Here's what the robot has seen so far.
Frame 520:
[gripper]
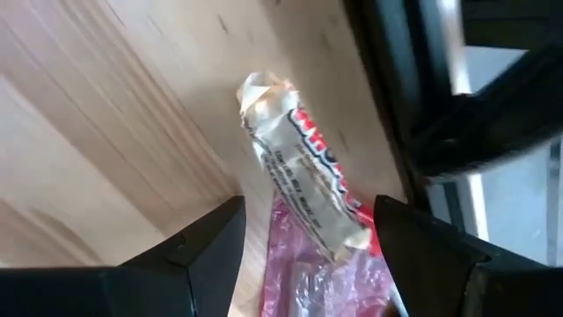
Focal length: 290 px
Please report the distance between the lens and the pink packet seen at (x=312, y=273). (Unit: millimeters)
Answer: 128
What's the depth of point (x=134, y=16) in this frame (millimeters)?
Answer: 78
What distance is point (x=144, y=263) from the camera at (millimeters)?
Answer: 58
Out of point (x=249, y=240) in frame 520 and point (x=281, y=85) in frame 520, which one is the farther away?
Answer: point (x=249, y=240) in frame 520
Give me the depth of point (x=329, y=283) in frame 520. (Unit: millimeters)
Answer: 131
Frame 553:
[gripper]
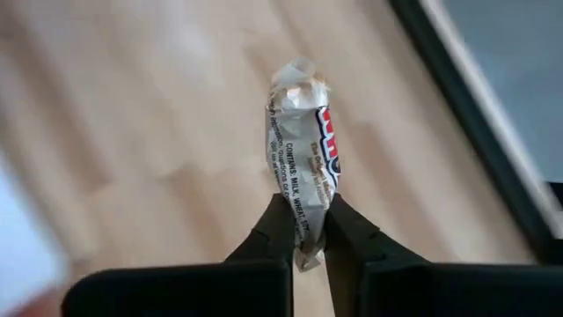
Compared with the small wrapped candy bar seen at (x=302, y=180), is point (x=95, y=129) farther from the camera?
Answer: Yep
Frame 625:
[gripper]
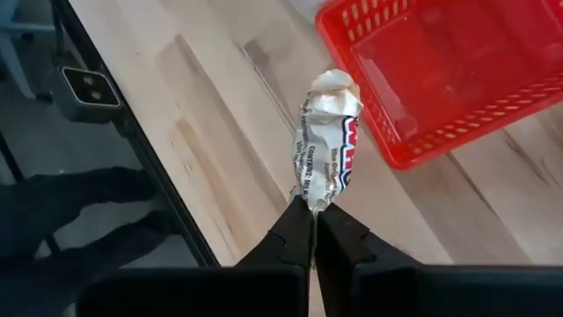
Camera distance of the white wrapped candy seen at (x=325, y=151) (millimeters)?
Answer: 88
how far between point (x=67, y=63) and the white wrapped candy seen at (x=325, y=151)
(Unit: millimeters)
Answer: 329
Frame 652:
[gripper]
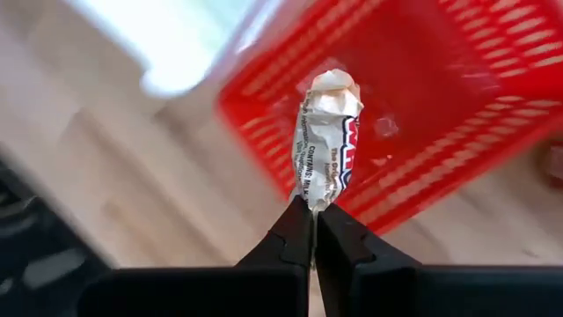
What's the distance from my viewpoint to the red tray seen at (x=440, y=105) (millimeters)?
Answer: 180
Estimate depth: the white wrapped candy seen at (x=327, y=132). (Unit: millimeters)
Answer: 88
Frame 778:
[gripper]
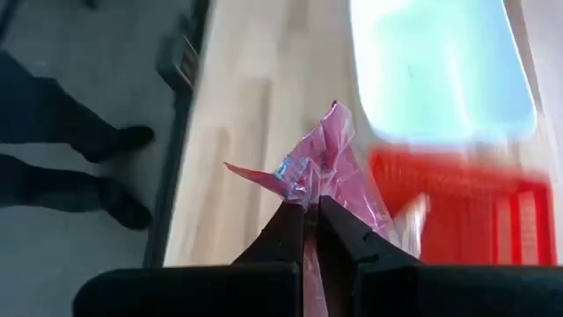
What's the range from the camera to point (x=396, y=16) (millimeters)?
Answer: 344
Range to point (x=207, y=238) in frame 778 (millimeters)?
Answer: 297
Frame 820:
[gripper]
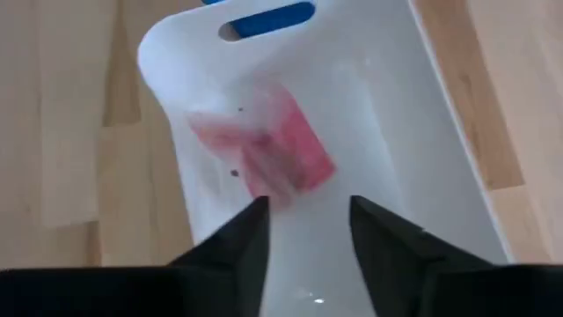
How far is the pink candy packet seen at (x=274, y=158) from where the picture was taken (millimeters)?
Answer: 203
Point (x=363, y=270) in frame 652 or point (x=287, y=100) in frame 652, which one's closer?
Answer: point (x=363, y=270) in frame 652
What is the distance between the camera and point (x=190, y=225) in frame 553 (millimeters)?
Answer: 280
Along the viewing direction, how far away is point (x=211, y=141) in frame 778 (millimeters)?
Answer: 331
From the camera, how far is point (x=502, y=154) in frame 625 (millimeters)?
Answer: 199
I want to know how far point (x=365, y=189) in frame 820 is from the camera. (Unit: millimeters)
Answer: 201
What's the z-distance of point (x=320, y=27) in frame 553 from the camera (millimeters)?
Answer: 276
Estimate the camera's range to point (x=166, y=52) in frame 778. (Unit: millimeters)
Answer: 307
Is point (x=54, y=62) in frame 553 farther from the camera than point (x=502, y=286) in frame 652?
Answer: Yep
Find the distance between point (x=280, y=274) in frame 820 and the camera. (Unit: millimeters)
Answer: 195
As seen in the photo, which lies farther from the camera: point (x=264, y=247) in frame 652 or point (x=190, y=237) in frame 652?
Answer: point (x=190, y=237) in frame 652
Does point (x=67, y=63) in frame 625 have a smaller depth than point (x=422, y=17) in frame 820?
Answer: Nope
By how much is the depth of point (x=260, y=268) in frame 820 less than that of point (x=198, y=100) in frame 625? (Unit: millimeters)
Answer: 192
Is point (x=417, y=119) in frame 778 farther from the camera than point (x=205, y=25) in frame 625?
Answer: Yep
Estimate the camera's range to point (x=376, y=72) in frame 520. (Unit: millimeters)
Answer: 103
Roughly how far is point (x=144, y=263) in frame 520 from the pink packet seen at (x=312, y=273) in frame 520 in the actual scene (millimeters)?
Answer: 87
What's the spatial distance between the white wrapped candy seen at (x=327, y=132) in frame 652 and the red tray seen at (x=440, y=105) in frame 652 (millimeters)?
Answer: 128
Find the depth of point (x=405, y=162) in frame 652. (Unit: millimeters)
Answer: 191
